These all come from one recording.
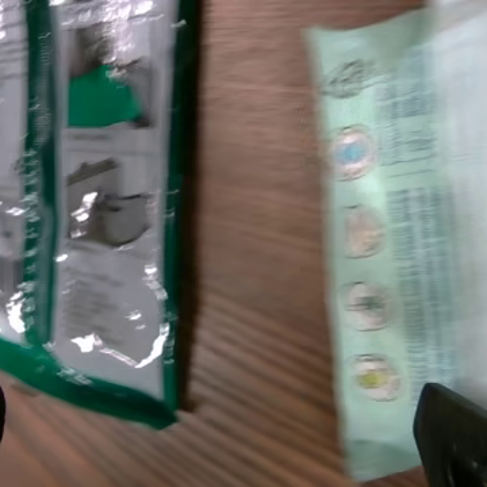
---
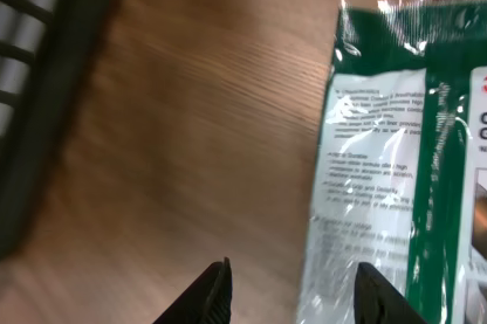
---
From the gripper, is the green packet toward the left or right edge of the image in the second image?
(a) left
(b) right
(b) right
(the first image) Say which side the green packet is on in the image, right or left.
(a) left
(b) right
(a) left
